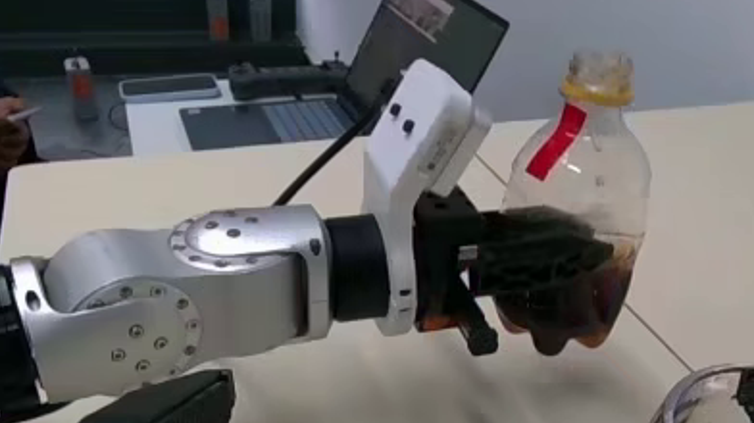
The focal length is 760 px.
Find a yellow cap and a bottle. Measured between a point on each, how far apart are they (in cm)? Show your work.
Yellow cap: pixel (601, 75), depth ≈ 32.8 cm
Bottle: pixel (579, 177), depth ≈ 34.3 cm
Gap in the image plane ≈ 4.2 cm
Depth gap = 34.3 - 32.8 = 1.5 cm
Total distance = √(gap in the image plane² + depth gap²) = √(4.2² + 1.5²) = 4.5 cm
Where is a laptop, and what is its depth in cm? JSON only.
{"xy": [429, 22], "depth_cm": 93.2}
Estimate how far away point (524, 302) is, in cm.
37.4
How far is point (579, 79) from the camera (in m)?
0.331
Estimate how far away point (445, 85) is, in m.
0.308
